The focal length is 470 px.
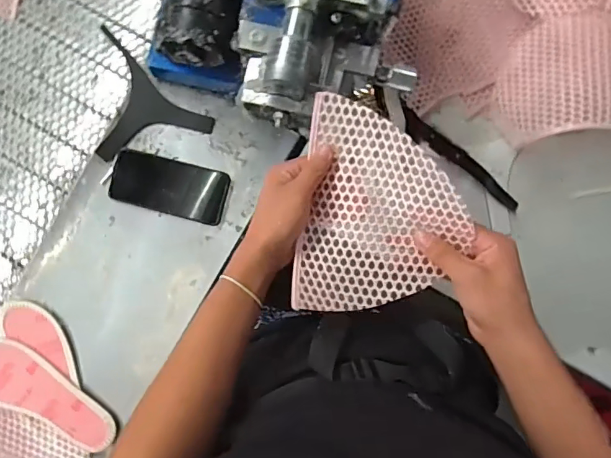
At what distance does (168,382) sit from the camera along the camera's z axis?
1.178 feet

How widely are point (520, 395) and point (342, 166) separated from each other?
0.25 metres

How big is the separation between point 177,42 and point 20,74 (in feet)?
1.09

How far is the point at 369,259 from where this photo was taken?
0.48m

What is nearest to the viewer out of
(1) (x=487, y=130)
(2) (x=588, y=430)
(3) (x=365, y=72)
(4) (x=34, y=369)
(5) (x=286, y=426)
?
(5) (x=286, y=426)

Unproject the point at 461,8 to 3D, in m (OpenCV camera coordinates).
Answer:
(0.208, -0.304, 0.702)

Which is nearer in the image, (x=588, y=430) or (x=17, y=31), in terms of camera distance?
(x=588, y=430)

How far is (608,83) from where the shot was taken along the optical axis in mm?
647

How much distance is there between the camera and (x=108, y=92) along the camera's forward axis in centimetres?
68.5

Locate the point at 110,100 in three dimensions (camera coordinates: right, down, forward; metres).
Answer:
(-0.300, -0.197, 0.686)

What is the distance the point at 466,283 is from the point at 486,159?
0.31 m

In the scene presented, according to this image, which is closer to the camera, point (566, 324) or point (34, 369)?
point (34, 369)

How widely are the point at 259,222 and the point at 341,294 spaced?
0.11 metres

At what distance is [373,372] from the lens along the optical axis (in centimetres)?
40.6

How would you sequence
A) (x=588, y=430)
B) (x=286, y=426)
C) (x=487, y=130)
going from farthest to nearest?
(x=487, y=130) > (x=588, y=430) > (x=286, y=426)

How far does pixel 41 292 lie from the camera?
2.046 feet

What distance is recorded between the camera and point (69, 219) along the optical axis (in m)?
0.63

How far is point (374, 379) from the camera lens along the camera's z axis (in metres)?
0.40

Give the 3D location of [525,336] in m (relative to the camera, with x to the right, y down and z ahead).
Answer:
(0.180, 0.091, 0.426)

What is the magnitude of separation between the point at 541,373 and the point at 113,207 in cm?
54.3

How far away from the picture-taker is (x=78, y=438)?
2.004 ft

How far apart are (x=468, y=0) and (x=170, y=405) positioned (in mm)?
658

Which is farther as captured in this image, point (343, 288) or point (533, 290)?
point (533, 290)
